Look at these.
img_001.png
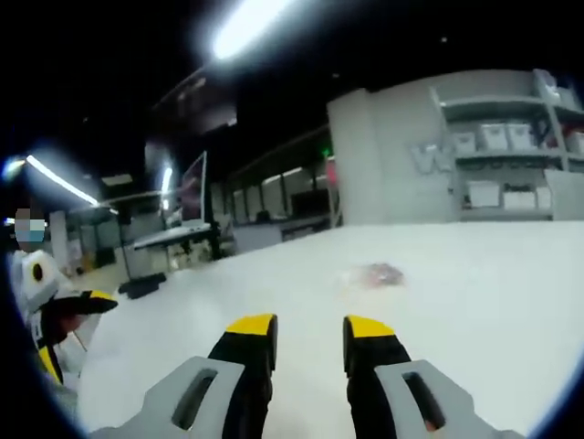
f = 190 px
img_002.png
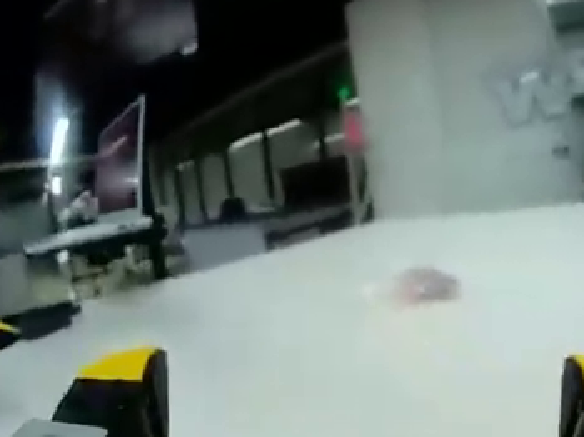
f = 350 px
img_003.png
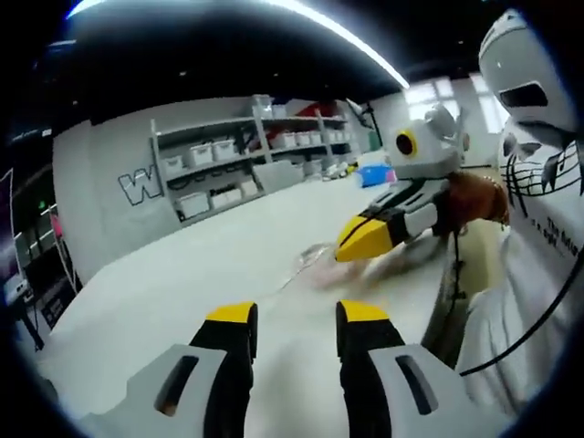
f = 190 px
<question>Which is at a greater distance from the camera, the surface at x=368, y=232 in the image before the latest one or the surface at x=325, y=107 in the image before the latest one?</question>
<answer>The surface at x=325, y=107 in the image before the latest one.</answer>
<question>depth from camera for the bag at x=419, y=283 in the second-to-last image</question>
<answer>1.3 feet.</answer>
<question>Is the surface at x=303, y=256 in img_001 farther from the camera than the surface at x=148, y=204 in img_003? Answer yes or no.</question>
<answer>No.</answer>
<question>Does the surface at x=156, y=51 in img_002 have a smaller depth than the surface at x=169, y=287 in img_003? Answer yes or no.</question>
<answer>No.</answer>
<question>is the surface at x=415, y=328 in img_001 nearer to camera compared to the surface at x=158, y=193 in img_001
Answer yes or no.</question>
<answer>Yes.</answer>
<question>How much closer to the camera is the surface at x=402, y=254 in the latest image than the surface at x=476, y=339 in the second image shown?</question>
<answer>0.2 feet.</answer>
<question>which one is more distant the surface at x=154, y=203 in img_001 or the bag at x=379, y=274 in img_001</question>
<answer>The surface at x=154, y=203 in img_001.</answer>
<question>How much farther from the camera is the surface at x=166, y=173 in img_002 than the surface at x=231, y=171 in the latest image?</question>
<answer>6.8 feet.</answer>
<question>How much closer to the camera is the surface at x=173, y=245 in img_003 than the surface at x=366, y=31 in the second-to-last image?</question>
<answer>6.8 feet.</answer>
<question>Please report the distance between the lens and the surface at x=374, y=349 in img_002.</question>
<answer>1.0 feet.</answer>
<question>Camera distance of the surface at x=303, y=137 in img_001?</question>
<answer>11.7 feet.</answer>
